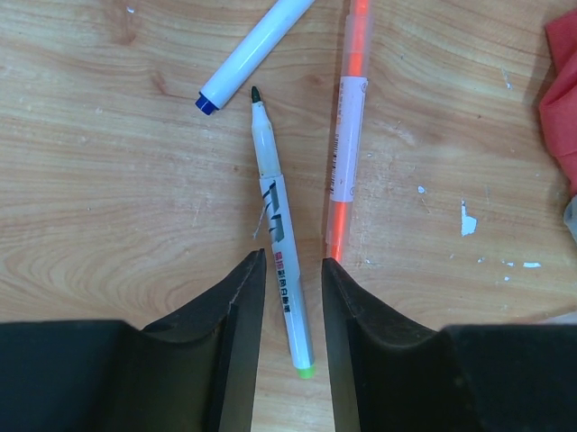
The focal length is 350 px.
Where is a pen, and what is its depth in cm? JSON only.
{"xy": [273, 189], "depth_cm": 14.2}
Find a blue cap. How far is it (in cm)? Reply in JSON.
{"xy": [207, 107], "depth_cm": 13.3}
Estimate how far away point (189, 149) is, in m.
0.144
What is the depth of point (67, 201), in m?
0.147
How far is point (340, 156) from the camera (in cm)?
14.0
